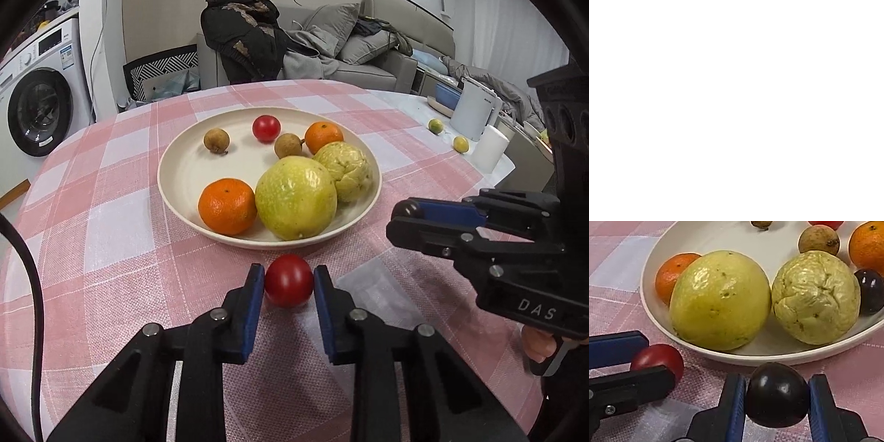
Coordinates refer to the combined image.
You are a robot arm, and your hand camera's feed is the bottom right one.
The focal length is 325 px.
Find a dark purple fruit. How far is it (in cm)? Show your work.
Position in the image: (871, 290)
Edge pixels: (869, 270), (875, 313)
Apparent size = sqrt((875 - 869)**2 + (313 - 270)**2) = 43 px
Actual size ~ 2.5 cm
Depth = focal length * actual size / apparent size = 325 * 2.5 / 43 = 18.9 cm
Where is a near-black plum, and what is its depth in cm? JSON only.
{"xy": [778, 401], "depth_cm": 11.1}
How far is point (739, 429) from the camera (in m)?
0.10
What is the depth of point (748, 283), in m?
0.16
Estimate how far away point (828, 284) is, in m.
0.15
